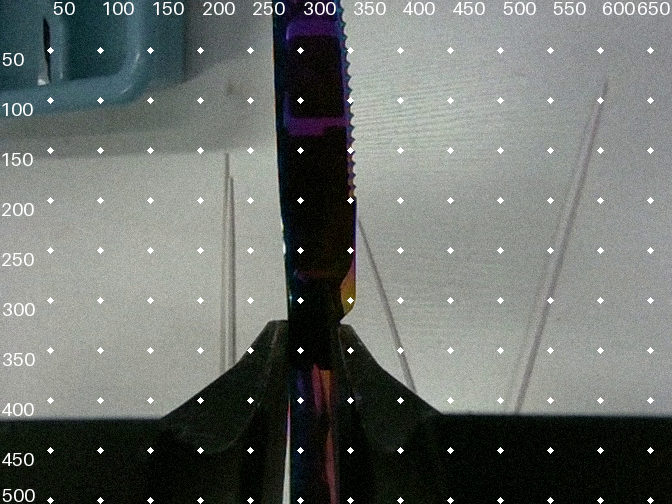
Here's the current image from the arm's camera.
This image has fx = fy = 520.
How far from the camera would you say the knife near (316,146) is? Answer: 13 centimeters.
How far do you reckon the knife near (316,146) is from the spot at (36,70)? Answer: 45 centimeters.
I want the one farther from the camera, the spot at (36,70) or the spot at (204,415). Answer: The spot at (36,70).
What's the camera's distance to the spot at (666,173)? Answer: 27 centimeters.
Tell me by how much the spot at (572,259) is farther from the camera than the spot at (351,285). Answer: 15 centimeters.
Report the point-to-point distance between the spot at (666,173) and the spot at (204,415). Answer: 28 centimeters.
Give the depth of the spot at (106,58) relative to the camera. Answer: 41 centimeters.
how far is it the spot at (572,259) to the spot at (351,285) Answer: 20 centimeters.
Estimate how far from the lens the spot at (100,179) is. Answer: 45 centimeters.
